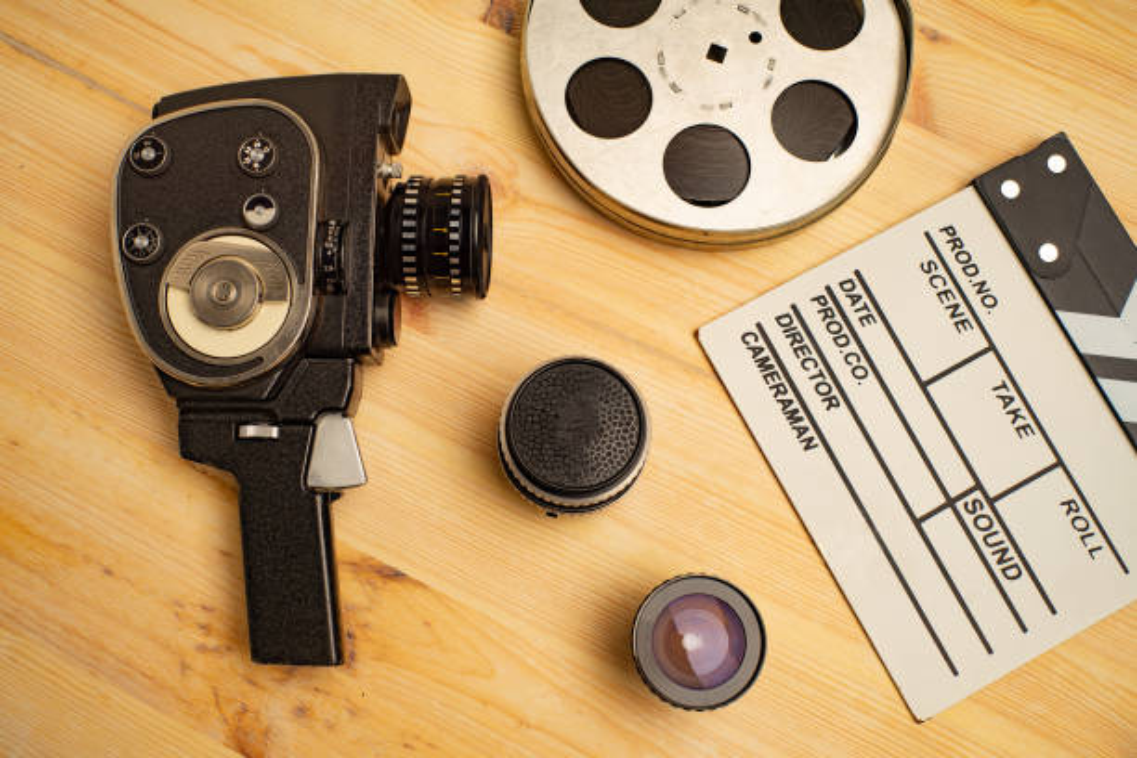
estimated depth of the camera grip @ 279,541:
0.403 m.
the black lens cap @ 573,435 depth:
0.398 m.
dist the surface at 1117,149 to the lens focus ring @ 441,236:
0.310 m.
